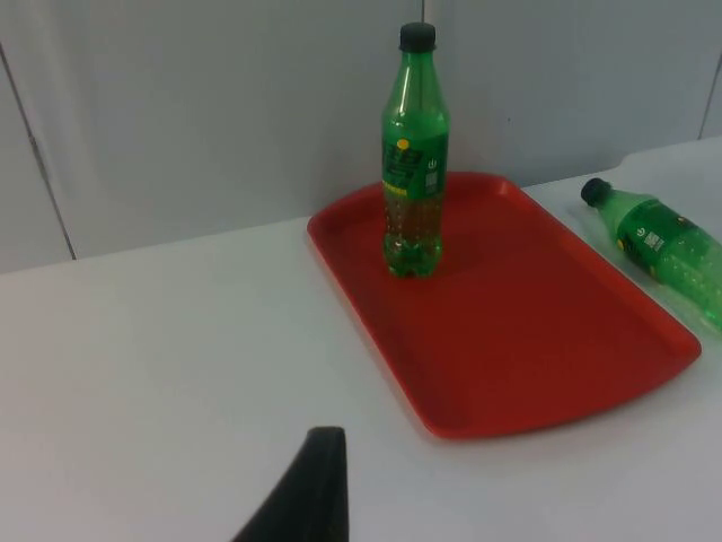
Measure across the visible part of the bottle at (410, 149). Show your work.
Physical size ~ 5.6 cm
Edge pixels: (382, 149), (447, 149)
Size in the image = 447 - 382 = 65 px
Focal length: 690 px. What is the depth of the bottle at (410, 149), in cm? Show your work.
Depth = focal length * physical size / size in the image = 690 * 5.6 / 65 = 59.4 cm
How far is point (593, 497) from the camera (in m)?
0.481
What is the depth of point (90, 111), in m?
0.628
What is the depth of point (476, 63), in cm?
72.3
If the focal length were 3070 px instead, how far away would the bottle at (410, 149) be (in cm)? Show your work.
Depth = focal length * physical size / size in the image = 3070 * 5.6 / 65 = 264.5 cm
